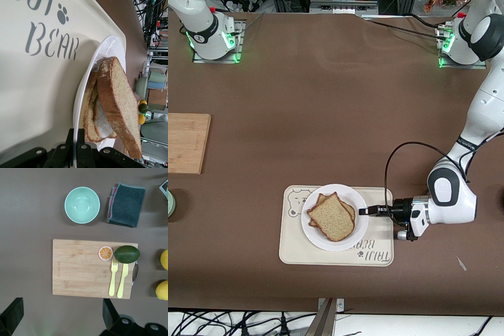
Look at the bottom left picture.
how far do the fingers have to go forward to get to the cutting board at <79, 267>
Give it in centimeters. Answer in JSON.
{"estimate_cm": 38.0}
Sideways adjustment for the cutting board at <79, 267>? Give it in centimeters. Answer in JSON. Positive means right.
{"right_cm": 4.0}
